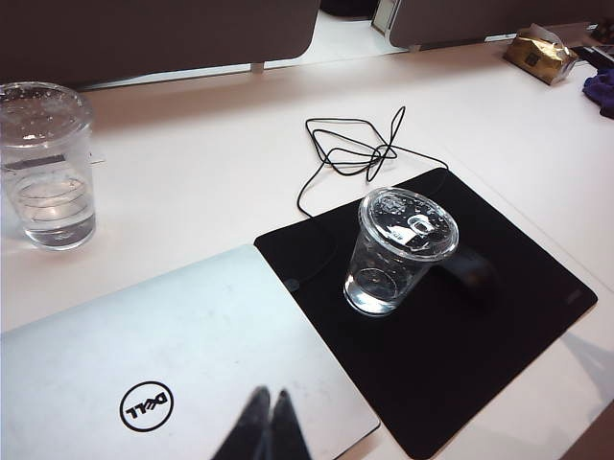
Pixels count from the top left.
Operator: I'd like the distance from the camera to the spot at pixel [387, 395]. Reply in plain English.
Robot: From the viewpoint of this photo, the spot at pixel [387, 395] is 41.3 cm away.
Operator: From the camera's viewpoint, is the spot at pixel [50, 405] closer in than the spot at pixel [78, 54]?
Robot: yes
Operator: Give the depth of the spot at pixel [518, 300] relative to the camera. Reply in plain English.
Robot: The spot at pixel [518, 300] sits 53.6 cm from the camera.
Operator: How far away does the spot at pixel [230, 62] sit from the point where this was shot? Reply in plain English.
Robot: The camera's distance to the spot at pixel [230, 62] comes out to 71.9 cm.
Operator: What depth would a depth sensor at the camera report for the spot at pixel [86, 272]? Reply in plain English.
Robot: The spot at pixel [86, 272] is at a depth of 44.0 cm.
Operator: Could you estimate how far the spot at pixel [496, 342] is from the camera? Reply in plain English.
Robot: The camera is separated from the spot at pixel [496, 342] by 48.5 cm.
